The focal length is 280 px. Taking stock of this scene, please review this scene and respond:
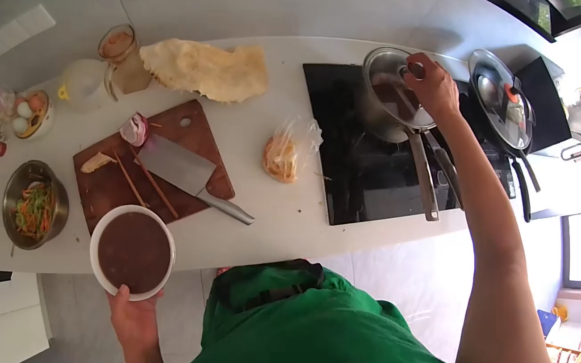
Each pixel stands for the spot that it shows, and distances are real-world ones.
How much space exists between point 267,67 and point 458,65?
2.549 ft

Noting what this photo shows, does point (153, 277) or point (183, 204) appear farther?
point (183, 204)

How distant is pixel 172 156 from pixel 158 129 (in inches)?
3.22

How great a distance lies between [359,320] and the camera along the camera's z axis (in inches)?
9.06

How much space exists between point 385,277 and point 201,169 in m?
1.299

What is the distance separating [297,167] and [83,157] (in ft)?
1.675

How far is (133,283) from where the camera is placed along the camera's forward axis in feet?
1.093

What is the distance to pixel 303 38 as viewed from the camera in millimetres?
728

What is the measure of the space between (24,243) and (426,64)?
0.918 m

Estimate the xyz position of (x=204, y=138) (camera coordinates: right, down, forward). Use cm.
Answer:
(-19.1, -9.8, 59.3)

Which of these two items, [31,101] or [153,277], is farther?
[31,101]

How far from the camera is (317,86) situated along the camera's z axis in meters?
0.683

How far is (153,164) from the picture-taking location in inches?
21.74

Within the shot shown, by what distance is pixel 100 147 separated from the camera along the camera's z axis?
534mm

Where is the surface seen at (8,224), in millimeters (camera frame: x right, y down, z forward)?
(-675, 86, 391)

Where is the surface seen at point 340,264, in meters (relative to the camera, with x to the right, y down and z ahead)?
(0.273, 0.435, 1.398)

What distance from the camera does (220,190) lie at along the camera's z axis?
0.569m

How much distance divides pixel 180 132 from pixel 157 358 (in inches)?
18.68

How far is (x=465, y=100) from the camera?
70.3 centimetres

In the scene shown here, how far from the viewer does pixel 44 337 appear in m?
0.913
